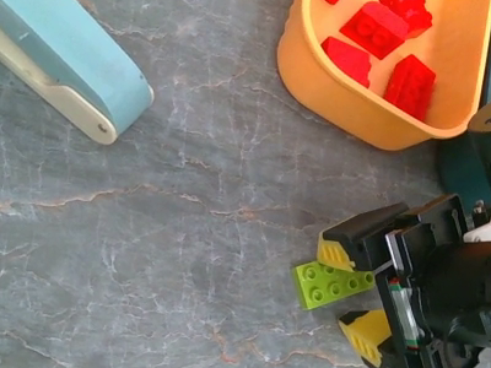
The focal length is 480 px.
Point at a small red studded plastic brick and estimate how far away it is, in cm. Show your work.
Location: (376, 27)
Edge pixels: (356, 13), (398, 45)
Apparent size = √((398 - 356)² + (45 - 13)²) = 53 px
Physical size ≈ 4.5 cm
Distance from the camera = focal length · physical size / apparent size = 480 · 4.5 / 53 = 40.8 cm
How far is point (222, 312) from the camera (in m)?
0.323
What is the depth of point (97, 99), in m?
0.270
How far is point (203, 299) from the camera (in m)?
0.319
